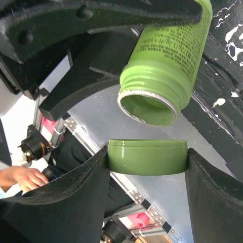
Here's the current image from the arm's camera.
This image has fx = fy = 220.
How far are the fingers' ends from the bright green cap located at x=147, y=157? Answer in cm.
3.4cm.
